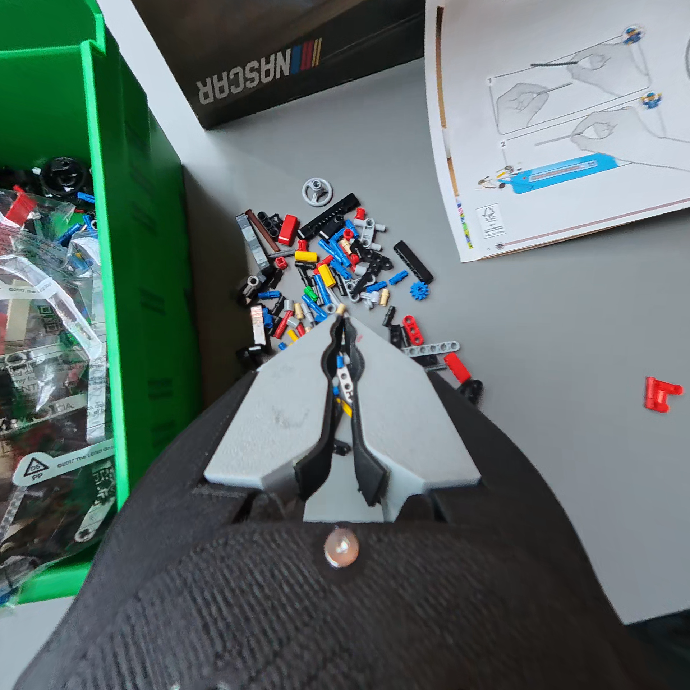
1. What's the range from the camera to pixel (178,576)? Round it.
5 cm
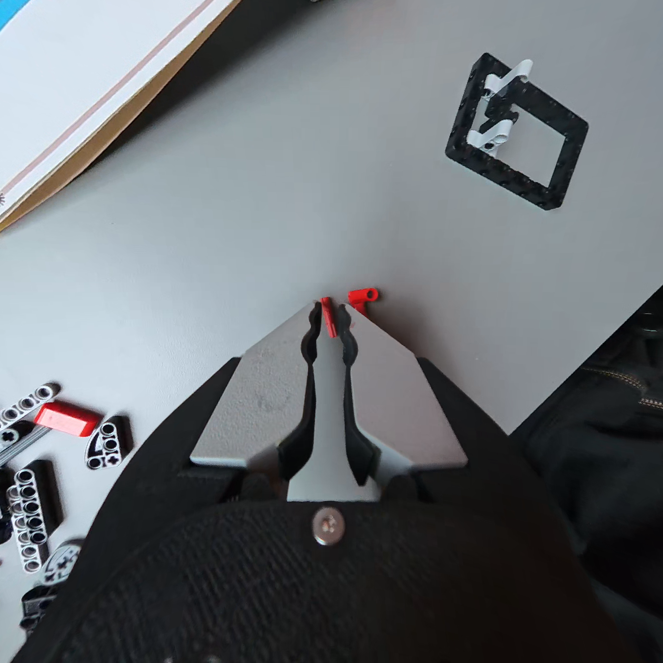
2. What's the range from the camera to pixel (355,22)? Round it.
14 cm
